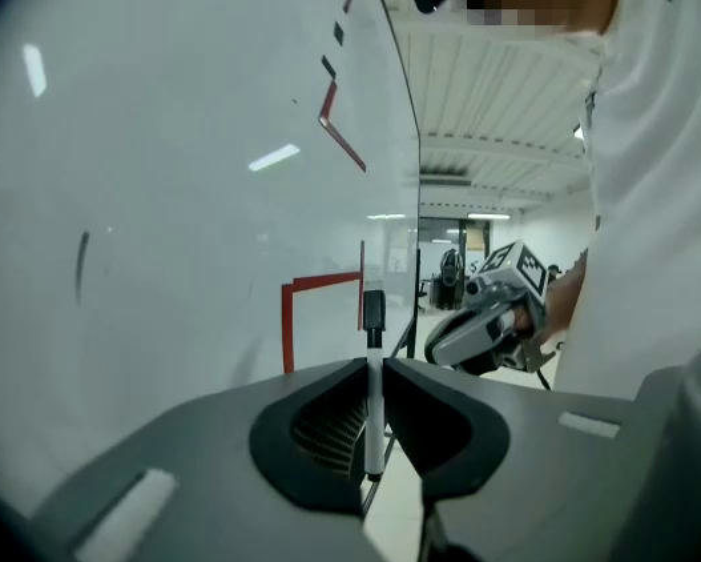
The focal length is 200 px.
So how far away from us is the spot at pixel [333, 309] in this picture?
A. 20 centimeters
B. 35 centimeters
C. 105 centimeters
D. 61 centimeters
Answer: A
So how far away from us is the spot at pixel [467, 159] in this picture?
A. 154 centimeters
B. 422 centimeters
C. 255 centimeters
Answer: C
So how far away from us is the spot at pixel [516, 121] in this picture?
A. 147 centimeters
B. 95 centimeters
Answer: A
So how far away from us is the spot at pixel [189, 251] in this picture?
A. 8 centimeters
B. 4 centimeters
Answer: A
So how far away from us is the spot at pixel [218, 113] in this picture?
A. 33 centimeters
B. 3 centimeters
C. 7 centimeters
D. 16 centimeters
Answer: C
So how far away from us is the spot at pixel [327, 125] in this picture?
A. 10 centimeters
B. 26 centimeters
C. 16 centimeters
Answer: C
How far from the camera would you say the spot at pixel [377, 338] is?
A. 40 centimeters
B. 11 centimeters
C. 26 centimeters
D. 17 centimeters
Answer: B
